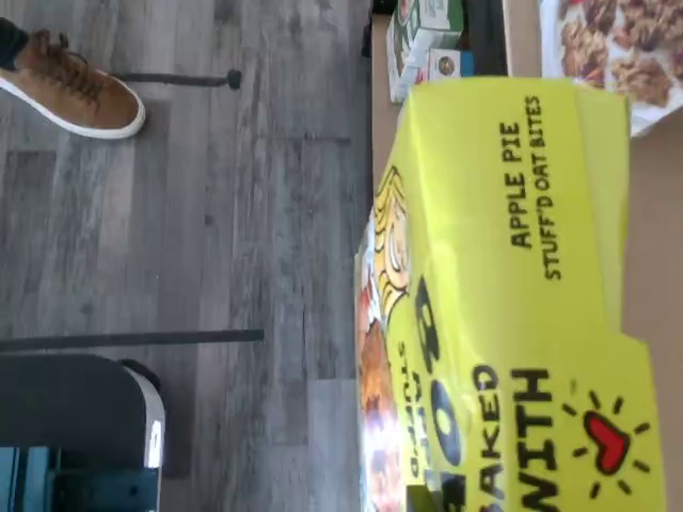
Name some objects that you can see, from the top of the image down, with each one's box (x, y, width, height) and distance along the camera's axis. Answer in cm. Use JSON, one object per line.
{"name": "green and white box", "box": [387, 0, 77, 102], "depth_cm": 89.5}
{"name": "granola snack bag", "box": [541, 0, 142, 135], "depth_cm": 28.8}
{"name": "brown leather shoe", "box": [0, 30, 145, 110], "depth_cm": 103.3}

